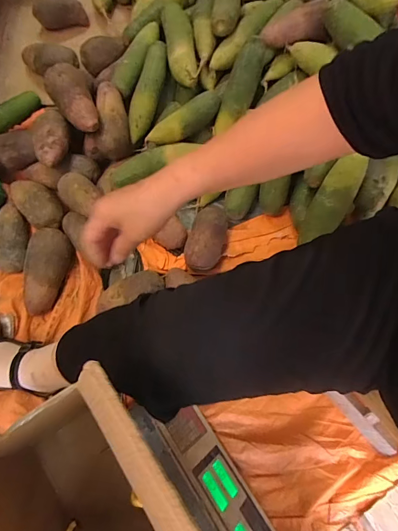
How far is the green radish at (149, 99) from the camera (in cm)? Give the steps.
Edge pixels: (161, 41), (132, 145)
Actual size ≈ 22.3 cm
Size in pixels = sqrt((161 - 132)^2 + (145 - 41)^2) = 108 px
Focal length ≈ 350 px
Depth = focal length * actual size / size in pixels = 350 * 22.3 / 108 = 72.3 cm
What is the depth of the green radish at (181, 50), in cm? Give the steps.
Edge pixels: (173, 2), (187, 88)
Actual size ≈ 18.0 cm
Size in pixels = sqrt((187 - 173)^2 + (88 - 2)^2) = 87 px
Depth = focal length * actual size / size in pixels = 350 * 18.0 / 87 = 72.4 cm
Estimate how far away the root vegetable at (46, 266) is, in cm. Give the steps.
Edge pixels: (57, 228), (35, 316)
Actual size ≈ 17.1 cm
Size in pixels = sqrt((57 - 35)^2 + (316 - 228)^2) = 91 px
Depth = focal length * actual size / size in pixels = 350 * 17.1 / 91 = 65.8 cm
